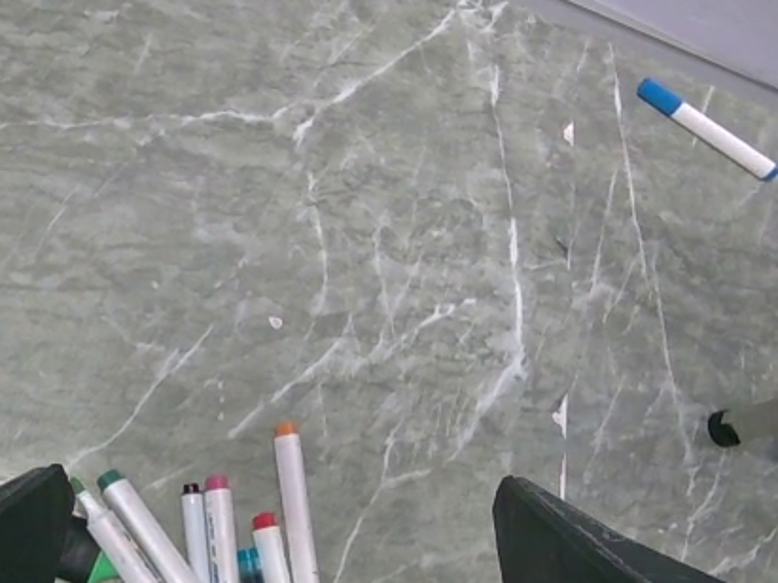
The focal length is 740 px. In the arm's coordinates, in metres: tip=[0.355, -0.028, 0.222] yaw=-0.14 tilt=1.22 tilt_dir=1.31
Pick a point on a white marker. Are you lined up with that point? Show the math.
White marker: at (288, 455)
Where the gripper would land, going straight down: (154, 569)
Gap right in the picture ≈ 0.061 m
Gap up in the picture ≈ 0.058 m
Picture right, in the arm's axes = (cos(yaw), sin(yaw)) = (cos(-0.14), sin(-0.14)) = (0.990, -0.140)
Picture up, in the arm's axes = (-sin(yaw), cos(yaw)) = (0.140, 0.990)
Move = gap right × picture right + gap up × picture up = 0.061 × (0.990, -0.140) + 0.058 × (0.140, 0.990) = (0.069, 0.049) m
New position = tip + move = (0.355, -0.028) + (0.069, 0.049) = (0.424, 0.021) m
Distance to move = √(0.069² + 0.049²) = 0.085 m
Lined up (within 0.02 m)? 0.085 ≥ 0.02, so no
